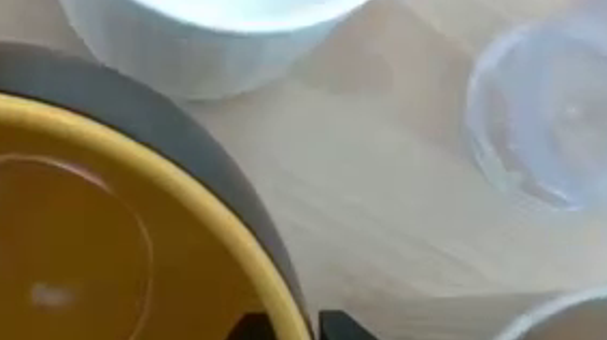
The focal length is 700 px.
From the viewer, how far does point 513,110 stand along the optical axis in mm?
236

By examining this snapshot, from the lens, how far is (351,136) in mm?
234

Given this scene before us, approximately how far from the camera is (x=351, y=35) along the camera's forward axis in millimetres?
238

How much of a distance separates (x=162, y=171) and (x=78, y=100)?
0.015 m

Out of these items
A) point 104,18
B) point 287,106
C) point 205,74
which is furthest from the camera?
point 287,106

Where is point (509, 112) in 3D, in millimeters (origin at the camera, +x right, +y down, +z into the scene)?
(65, -18, 237)

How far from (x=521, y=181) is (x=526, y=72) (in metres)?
0.036

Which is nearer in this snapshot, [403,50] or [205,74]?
[205,74]

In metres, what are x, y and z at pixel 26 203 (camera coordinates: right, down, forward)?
(-0.066, 0.008, 0.159)

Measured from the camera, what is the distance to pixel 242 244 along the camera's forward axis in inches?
3.12

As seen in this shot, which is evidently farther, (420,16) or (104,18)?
(420,16)

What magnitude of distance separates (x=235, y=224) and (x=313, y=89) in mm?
157

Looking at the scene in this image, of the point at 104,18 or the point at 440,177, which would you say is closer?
the point at 104,18

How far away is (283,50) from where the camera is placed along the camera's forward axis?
0.160 metres

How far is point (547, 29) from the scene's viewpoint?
228mm

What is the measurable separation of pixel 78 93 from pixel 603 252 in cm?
22.0

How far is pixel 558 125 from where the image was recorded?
0.223 meters

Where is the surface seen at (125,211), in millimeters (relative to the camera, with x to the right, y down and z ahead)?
(-41, 10, 158)

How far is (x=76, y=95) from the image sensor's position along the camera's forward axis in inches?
3.32

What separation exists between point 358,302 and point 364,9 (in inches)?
3.81

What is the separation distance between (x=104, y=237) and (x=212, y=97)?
68 mm

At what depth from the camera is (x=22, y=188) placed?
15.8 cm

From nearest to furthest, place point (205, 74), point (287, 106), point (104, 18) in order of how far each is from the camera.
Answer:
point (104, 18) → point (205, 74) → point (287, 106)
